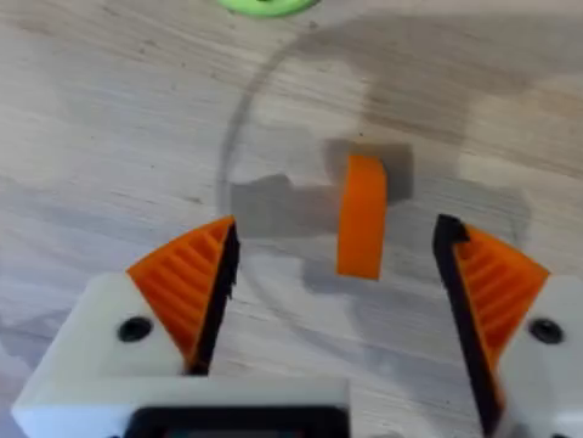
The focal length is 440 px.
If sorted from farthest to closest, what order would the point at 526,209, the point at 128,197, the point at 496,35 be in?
the point at 128,197 → the point at 526,209 → the point at 496,35

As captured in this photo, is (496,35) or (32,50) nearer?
(496,35)

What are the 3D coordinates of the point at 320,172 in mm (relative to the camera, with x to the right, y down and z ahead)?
(18, -29, 271)

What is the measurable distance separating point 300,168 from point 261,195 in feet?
0.098

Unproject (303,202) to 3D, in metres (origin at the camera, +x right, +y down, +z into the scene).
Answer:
(0.008, -0.010, 0.278)

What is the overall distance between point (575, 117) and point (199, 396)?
0.816 ft

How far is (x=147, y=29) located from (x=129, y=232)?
0.125 m

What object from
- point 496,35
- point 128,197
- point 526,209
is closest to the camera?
point 496,35

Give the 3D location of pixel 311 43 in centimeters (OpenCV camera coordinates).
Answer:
(1.1, -9.9, 24.9)

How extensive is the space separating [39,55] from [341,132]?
0.181 meters

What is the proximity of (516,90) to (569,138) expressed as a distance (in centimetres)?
4.3

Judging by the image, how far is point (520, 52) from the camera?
0.776 ft

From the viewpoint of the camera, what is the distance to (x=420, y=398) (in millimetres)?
314

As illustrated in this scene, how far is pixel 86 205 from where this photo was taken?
295 mm

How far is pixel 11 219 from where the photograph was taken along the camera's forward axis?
30.4cm

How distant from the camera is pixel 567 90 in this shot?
239 mm

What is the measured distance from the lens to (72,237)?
0.303 meters

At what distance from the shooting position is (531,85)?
9.49 inches

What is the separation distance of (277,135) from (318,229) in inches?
2.52

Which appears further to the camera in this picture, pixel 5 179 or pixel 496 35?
pixel 5 179

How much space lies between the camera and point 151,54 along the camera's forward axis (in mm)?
261

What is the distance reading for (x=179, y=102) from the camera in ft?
0.878

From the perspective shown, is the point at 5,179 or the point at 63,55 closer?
the point at 63,55
